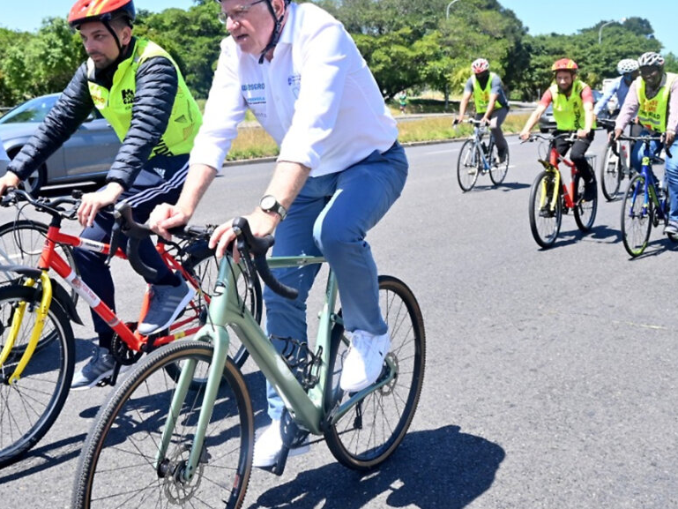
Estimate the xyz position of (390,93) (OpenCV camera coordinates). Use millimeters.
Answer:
(3868, -12373, 69136)

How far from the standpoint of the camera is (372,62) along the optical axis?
66.7 meters

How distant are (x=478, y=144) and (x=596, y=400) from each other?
9563 mm

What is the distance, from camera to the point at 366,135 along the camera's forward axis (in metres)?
3.47

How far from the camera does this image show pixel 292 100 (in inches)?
130

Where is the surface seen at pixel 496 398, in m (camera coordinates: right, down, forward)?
(0.80, 0.74, 4.69)

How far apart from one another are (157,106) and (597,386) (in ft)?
8.98

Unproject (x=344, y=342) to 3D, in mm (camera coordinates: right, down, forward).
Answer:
(19, 354, 3603)

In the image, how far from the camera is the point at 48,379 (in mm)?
3892

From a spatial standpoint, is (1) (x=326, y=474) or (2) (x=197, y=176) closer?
(2) (x=197, y=176)

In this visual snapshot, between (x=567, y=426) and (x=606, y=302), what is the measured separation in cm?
269

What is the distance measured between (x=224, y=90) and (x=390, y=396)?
4.91ft

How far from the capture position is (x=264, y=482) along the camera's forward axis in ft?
12.0

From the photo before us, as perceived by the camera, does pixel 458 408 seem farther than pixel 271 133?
Yes

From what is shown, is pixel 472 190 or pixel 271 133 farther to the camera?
pixel 472 190

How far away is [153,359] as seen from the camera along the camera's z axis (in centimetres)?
257

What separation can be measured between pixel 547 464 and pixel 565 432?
1.30 ft

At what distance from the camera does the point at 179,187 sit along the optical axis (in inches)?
171

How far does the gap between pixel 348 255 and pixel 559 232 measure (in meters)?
7.01

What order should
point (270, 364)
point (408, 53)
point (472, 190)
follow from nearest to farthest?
point (270, 364)
point (472, 190)
point (408, 53)

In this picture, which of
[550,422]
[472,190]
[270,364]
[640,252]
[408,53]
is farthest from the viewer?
[408,53]

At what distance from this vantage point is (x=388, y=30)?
2786 inches

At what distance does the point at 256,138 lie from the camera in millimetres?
22868
